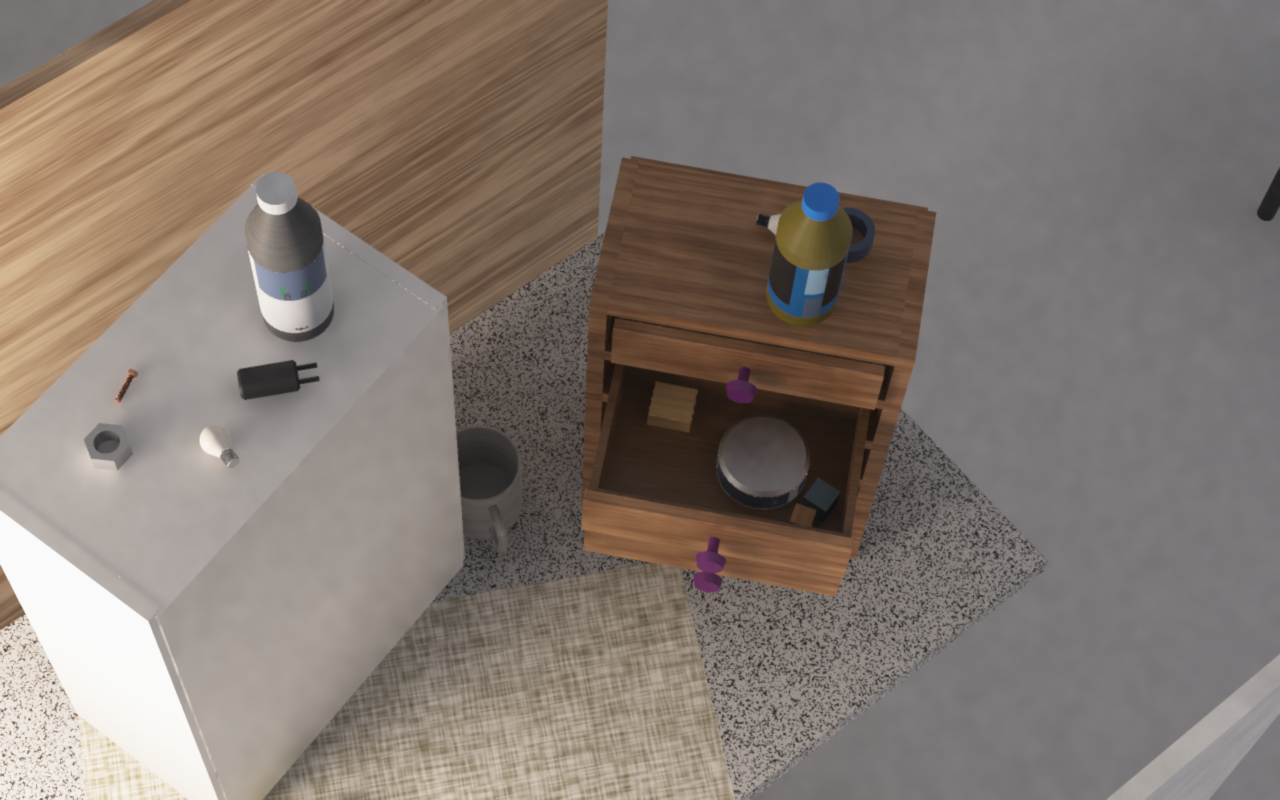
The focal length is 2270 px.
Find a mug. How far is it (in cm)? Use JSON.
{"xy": [488, 483], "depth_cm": 239.7}
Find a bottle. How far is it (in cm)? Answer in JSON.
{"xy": [289, 261], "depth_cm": 175.7}
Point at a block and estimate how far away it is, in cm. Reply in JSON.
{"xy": [672, 406], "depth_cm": 213.0}
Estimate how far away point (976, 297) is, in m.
3.472
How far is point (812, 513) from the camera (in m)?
2.084
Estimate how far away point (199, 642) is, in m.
1.850
